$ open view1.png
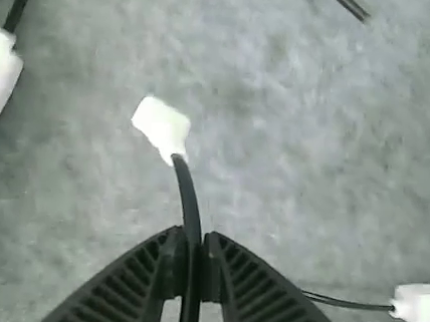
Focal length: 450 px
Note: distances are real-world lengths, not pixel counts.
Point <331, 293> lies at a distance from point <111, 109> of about 7 inches.
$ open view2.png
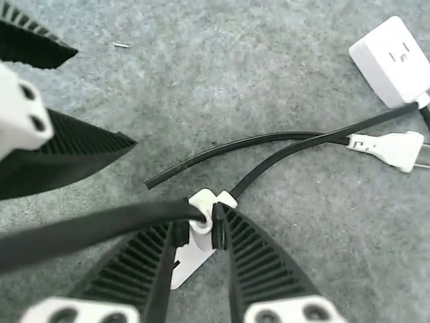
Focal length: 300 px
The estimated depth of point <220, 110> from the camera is 7 inches.
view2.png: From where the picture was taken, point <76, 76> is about 7 inches away.
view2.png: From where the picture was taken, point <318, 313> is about 3 inches away.
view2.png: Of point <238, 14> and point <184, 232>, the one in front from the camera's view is point <184, 232>.
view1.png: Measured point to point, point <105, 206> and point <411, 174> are 7 inches apart.
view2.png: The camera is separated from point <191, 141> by 7 inches.
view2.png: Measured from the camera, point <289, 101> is 8 inches away.
